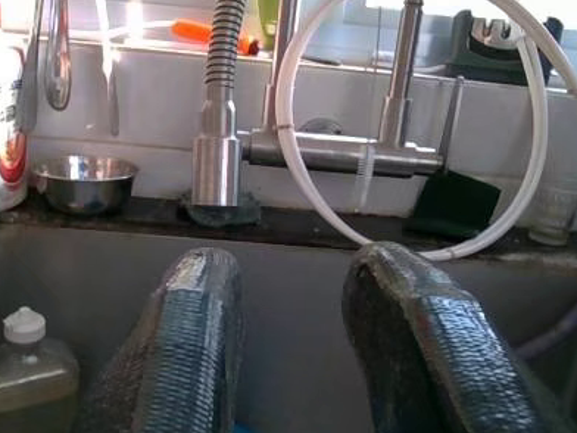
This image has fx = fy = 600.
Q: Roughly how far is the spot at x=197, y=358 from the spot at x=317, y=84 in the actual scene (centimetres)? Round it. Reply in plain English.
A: The segment joining the spot at x=197, y=358 and the spot at x=317, y=84 has a length of 46cm.
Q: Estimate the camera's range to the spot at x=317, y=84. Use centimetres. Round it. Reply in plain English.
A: Measured from the camera, the spot at x=317, y=84 is 51cm away.
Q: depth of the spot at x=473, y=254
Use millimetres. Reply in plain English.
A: The spot at x=473, y=254 appears at a camera distance of 495mm.
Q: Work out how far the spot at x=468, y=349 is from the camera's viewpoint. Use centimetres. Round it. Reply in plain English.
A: Looking through the camera, the spot at x=468, y=349 is about 7cm away.
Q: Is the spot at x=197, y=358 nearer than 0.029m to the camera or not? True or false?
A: False.
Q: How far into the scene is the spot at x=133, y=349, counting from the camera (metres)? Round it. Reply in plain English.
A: The estimated depth of the spot at x=133, y=349 from the camera is 0.07m.
